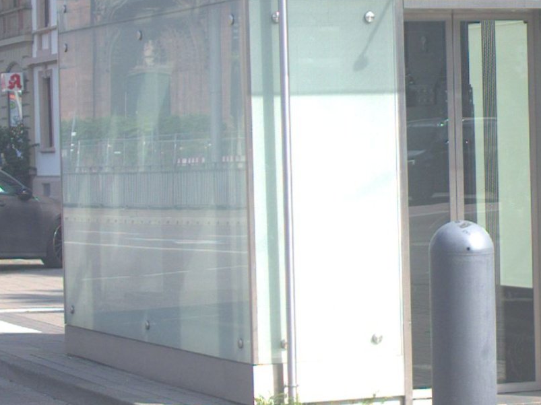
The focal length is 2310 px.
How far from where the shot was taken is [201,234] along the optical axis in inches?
504

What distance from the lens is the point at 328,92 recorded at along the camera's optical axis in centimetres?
1193

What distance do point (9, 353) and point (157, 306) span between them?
154 inches

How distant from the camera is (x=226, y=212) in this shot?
12.3m

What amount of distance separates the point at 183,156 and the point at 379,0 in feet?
5.50

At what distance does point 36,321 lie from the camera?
68.8ft

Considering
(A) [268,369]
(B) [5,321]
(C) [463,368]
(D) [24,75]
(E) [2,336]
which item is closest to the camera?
(C) [463,368]

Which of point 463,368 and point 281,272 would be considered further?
point 281,272

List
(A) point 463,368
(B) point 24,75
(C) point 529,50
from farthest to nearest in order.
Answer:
(B) point 24,75 → (C) point 529,50 → (A) point 463,368

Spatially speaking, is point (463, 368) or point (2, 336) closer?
point (463, 368)

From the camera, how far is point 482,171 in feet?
41.7

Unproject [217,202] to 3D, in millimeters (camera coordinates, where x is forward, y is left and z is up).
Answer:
(12487, 285, 1)

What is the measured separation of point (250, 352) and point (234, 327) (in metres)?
0.16

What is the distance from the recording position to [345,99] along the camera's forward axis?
39.2 feet

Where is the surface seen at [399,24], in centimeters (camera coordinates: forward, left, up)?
(1208, -67, 93)

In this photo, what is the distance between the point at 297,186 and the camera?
11860 millimetres

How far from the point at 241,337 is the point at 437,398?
1.09m

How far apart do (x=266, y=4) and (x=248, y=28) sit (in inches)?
13.0

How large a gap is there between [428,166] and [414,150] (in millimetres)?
175

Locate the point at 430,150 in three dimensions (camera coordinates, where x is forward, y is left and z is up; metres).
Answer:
(12.13, -0.84, 0.27)

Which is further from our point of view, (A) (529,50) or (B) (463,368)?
(A) (529,50)

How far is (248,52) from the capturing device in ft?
39.4

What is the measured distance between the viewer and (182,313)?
518 inches
